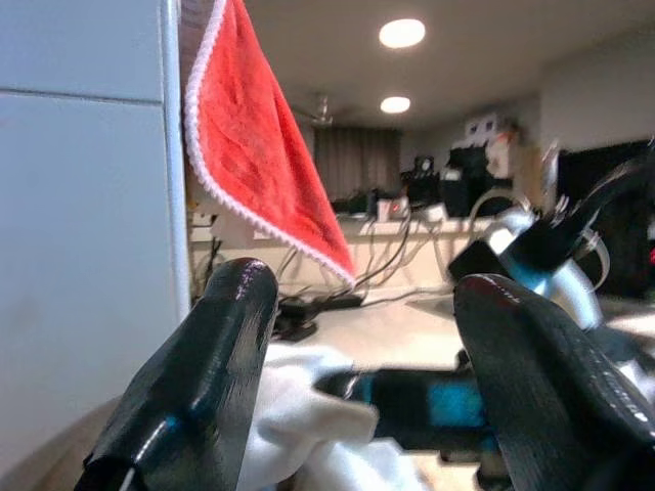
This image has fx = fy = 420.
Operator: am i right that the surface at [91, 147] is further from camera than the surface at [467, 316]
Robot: yep
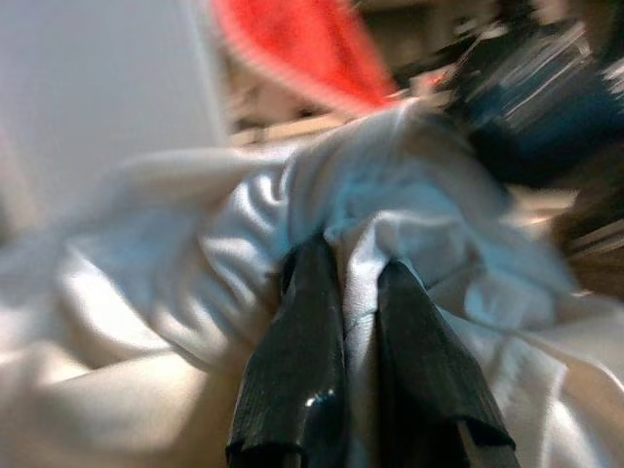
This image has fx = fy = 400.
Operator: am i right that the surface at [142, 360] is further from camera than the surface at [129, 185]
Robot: nope
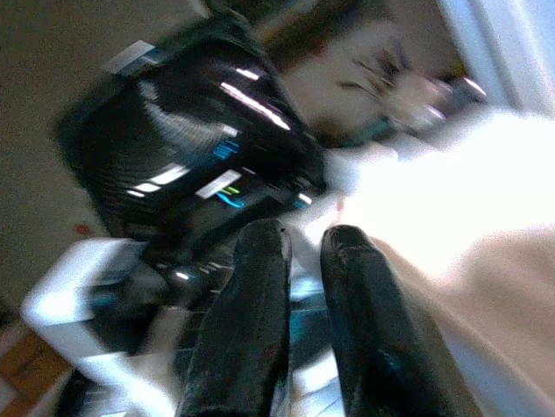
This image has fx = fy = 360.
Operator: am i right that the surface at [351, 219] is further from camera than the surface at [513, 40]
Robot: nope
